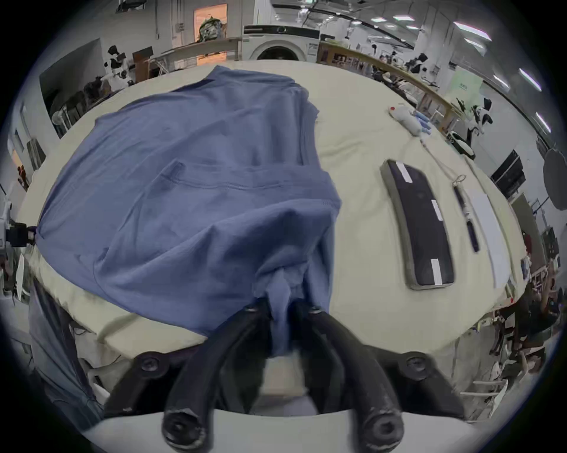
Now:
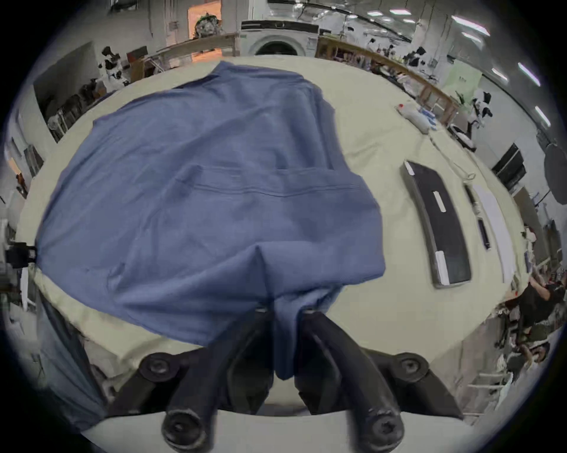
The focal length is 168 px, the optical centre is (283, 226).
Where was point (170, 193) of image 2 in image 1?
[154, 186]
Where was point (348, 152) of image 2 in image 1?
[325, 151]
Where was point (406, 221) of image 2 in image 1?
[380, 218]
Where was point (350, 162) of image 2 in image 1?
[325, 159]
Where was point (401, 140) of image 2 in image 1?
[387, 141]
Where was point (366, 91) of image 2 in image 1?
[358, 95]
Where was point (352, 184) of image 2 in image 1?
[313, 178]
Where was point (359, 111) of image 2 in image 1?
[345, 113]
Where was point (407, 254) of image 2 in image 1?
[378, 250]
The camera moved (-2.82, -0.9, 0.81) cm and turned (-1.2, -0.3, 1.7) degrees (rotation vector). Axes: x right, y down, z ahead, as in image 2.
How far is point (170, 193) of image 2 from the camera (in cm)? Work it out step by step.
Match in image 1: (154, 186)
Lens distortion: too large to triangulate
Depth by eye: about 11.3 cm
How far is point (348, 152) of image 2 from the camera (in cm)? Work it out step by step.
Match in image 1: (325, 151)
Lens distortion: too large to triangulate
Depth by eye: about 18.2 cm
